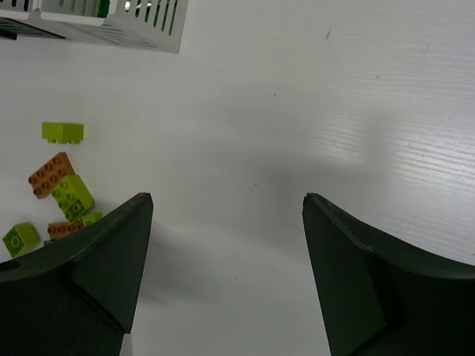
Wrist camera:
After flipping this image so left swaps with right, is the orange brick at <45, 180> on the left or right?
Right.
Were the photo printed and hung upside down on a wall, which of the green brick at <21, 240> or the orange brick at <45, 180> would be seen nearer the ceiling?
The green brick.
